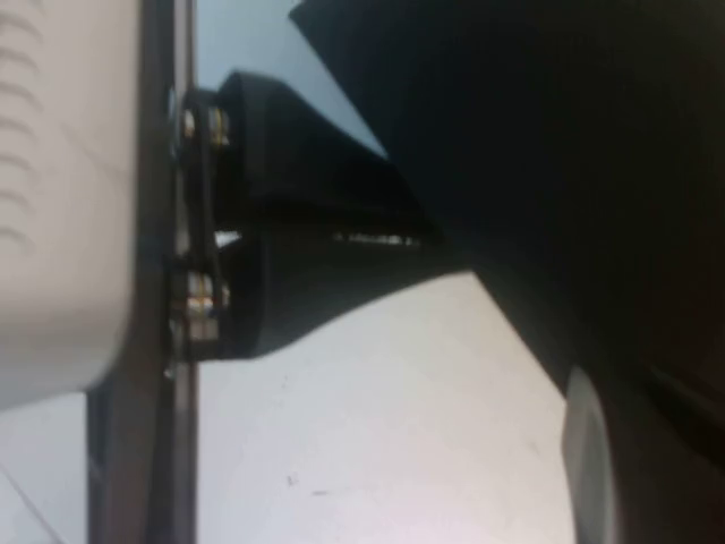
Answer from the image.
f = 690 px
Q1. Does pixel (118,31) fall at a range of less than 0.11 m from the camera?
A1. Yes

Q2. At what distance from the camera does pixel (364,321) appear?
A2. About 0.234 m

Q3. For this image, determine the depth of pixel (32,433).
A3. About 0.337 m

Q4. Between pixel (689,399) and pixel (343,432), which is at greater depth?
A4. Pixel (343,432)

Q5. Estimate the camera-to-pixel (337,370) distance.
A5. About 0.244 m

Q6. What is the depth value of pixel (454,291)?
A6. About 0.216 m

